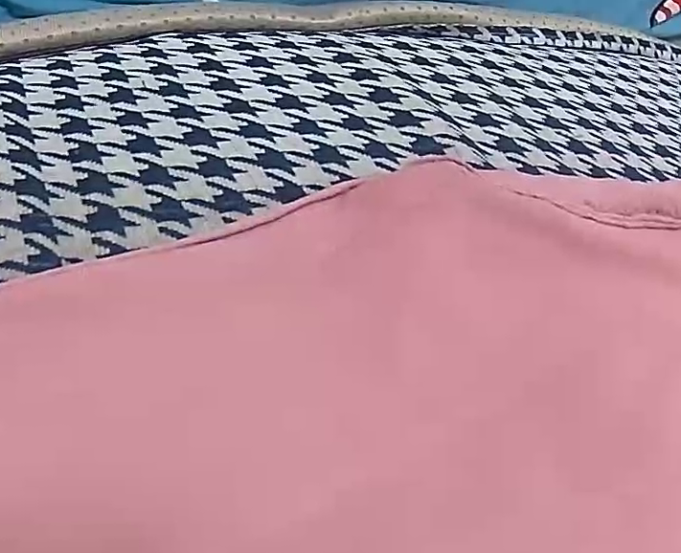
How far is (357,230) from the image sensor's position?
0.807ft

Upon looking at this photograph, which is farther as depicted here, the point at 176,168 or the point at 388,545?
the point at 176,168

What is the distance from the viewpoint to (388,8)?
430 mm

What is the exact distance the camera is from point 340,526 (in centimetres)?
16.8

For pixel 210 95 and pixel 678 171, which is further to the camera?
pixel 678 171

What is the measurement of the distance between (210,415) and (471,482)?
0.07m

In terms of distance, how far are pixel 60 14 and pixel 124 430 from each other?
273mm

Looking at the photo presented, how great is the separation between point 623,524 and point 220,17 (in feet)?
1.06

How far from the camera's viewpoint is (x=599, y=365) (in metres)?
0.22

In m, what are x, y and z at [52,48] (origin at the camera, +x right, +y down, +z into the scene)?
(-0.144, -0.127, 0.343)

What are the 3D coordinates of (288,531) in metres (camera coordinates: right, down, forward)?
(-0.012, 0.061, 0.164)

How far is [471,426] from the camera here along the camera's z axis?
19.9 cm

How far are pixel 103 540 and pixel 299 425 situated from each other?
61mm

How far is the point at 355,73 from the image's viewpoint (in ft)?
1.17

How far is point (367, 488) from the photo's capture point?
17.8cm

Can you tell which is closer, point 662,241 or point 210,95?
point 662,241

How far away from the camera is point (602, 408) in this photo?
0.682 feet
